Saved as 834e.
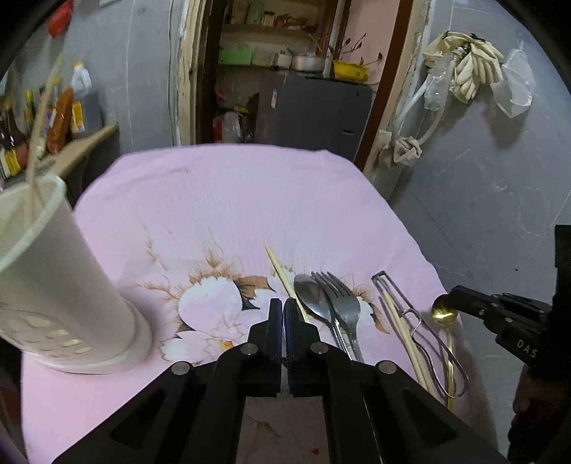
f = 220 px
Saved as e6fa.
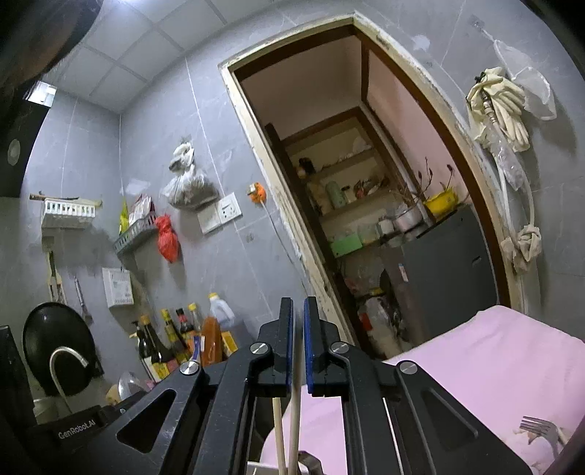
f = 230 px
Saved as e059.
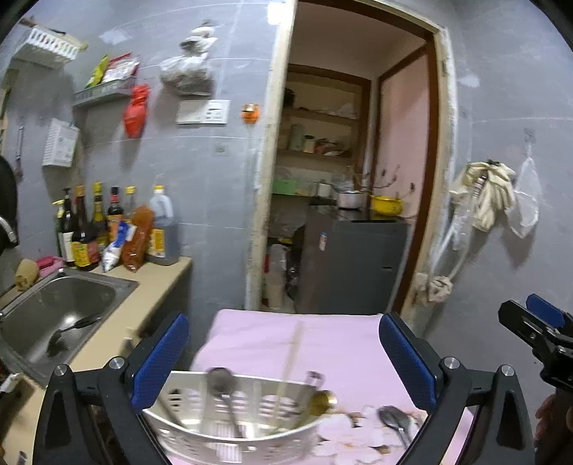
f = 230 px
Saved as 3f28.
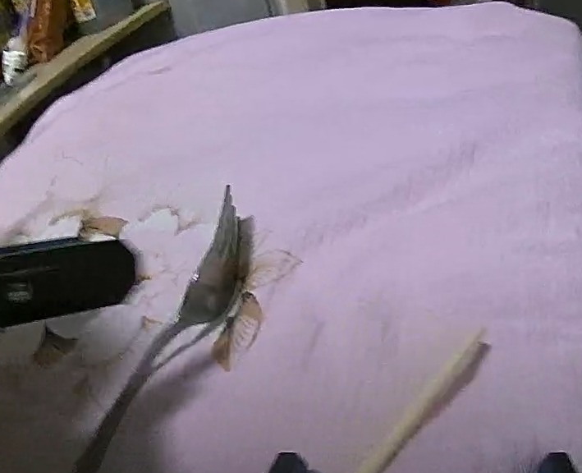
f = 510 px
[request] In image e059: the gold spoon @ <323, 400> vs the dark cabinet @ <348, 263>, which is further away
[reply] That's the dark cabinet.
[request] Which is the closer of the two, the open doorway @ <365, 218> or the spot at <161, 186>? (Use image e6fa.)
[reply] The spot at <161, 186>, I think.
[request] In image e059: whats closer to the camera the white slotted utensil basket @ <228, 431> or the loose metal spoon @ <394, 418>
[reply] Closer: the white slotted utensil basket
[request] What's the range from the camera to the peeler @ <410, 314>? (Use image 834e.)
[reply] 18.7 centimeters.
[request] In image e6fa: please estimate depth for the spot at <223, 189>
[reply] Somewhere near 76.7 centimeters.
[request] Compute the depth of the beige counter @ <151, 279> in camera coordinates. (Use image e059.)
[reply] About 58.6 centimeters.
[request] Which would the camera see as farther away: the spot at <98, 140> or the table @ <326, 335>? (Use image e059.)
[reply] The spot at <98, 140>, I'd say.
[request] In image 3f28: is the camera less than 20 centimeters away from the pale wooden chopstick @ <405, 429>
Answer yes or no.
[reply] yes
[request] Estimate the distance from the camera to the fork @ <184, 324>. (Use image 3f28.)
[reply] 18.6 centimeters or so.
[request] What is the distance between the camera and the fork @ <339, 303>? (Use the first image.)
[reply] About 17.0 centimeters.
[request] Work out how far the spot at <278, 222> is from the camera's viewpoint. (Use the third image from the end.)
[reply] Estimated at 72.8 centimeters.
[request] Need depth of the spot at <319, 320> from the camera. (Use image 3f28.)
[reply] It's roughly 16.9 centimeters from the lens.
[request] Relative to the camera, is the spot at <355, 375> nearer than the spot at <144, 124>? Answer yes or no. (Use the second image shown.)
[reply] yes
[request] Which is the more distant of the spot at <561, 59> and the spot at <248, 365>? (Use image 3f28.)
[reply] The spot at <561, 59>.
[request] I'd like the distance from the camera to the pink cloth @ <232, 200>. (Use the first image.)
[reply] Depth: 25.2 centimeters.
